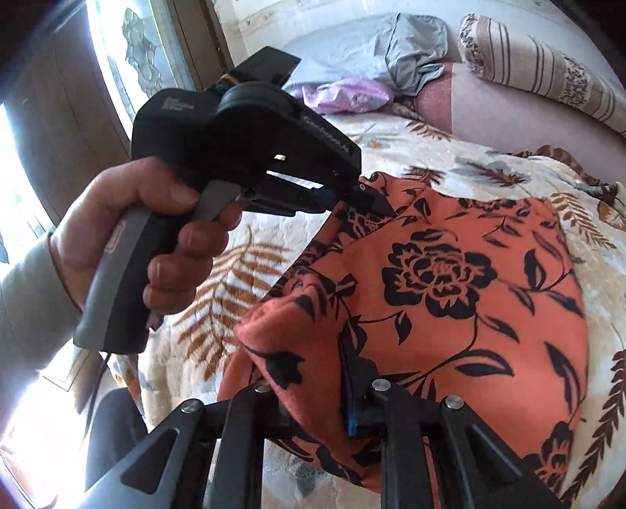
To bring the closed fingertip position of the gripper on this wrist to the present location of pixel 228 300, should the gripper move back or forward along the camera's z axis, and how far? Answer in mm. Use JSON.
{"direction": "forward", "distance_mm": 83}

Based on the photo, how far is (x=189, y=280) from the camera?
103mm

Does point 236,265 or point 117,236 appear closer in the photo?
point 117,236

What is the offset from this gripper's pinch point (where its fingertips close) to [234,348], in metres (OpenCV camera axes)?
(-0.069, 0.023, 0.053)

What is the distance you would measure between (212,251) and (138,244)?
38mm

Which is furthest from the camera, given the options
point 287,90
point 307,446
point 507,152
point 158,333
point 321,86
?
point 287,90

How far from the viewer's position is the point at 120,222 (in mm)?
84

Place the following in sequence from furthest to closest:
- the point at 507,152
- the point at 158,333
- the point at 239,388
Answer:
the point at 507,152 > the point at 158,333 > the point at 239,388

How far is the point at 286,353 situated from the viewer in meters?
0.076

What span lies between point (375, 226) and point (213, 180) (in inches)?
4.53

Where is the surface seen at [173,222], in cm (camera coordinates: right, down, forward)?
(-6.8, -2.5, 9.8)

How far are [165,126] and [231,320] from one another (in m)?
0.166

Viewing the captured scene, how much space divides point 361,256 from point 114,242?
0.469 ft

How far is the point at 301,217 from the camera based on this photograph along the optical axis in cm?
28.9

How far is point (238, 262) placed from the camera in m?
0.244

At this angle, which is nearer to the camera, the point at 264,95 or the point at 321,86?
the point at 264,95

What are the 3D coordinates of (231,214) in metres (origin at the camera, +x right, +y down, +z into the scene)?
(-0.045, -0.032, 0.116)

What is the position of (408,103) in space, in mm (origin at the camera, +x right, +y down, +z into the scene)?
(237, -446, 474)

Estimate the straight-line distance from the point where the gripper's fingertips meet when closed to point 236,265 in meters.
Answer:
0.149

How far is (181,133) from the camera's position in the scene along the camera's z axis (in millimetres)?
75

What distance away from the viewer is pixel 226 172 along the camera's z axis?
0.350ft

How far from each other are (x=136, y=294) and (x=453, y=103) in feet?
2.112

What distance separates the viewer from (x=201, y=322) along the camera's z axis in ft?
0.655

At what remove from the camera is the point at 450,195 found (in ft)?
0.894

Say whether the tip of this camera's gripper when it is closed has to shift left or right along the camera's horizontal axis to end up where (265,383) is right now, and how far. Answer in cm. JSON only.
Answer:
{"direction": "left", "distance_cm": 2.1}

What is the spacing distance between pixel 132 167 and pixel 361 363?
13.6 cm

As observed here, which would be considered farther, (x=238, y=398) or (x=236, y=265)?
(x=236, y=265)
